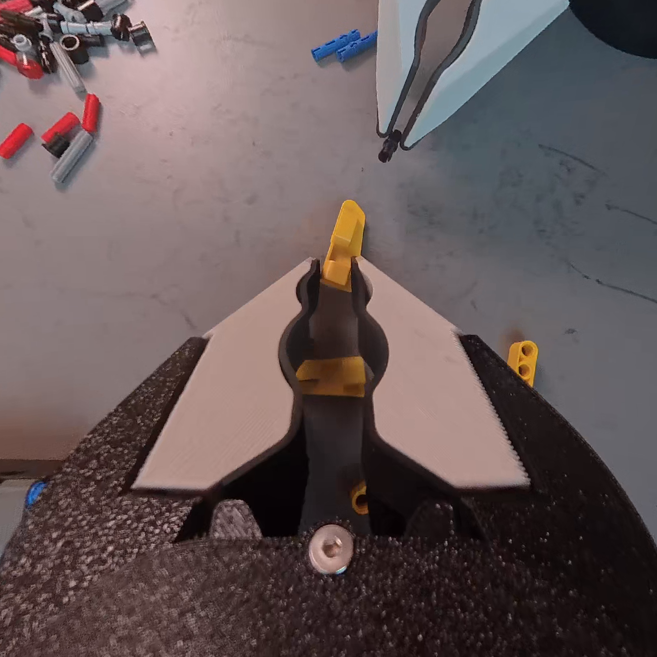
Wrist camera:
Q: Say the depth of point 655,312. Measure in mm. Digits only.
A: 163
Q: distance from camera to point 597,207, in mm? Digits only.
A: 168
Q: From where this photo was taken, how far away is point 445,151, in mm? Digits only.
A: 169
Q: Is the distance from the camera to point 143,184 smaller than the distance from the camera to point 465,545? True or false?
A: false
Q: How much is the distance from point 473,121 to point 465,545, in mm? Digits only.
A: 179
Q: How much is the distance from point 597,207 to point 445,151, in mm? Digits only.
A: 74
